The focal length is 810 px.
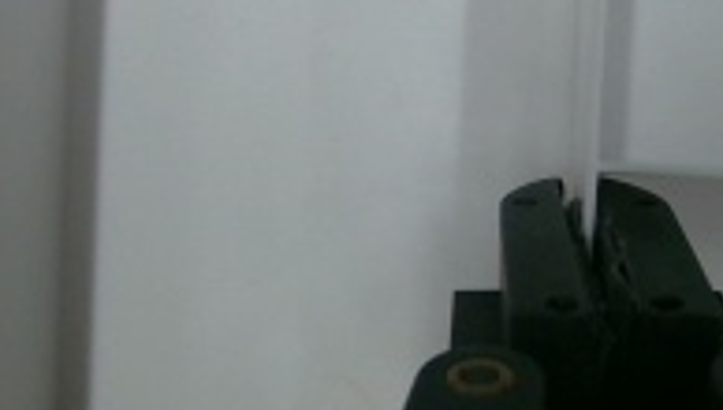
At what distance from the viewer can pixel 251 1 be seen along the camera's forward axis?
7.80 inches

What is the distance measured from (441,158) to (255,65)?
5.0cm

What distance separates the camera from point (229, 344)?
0.657 ft

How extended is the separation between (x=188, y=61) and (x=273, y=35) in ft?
0.070

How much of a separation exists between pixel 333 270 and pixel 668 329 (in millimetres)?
126

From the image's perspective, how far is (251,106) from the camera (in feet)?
0.652

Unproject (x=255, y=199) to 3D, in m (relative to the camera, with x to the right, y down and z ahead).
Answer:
(-0.024, -0.001, 0.199)

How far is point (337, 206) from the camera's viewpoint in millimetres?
196

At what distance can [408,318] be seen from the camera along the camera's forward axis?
7.53 inches

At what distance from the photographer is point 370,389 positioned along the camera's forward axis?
0.634 ft

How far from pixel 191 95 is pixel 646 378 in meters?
0.148

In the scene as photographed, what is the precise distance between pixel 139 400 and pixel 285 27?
9.5 centimetres

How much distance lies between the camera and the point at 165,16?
0.660ft

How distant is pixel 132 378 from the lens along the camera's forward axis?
203 millimetres

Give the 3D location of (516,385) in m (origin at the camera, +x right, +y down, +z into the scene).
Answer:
(0.014, 0.016, 0.071)

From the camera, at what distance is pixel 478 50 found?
0.619 ft

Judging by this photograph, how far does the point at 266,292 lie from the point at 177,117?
0.154 ft

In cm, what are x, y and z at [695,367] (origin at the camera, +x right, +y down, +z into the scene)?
(3.3, 1.6, 7.5)
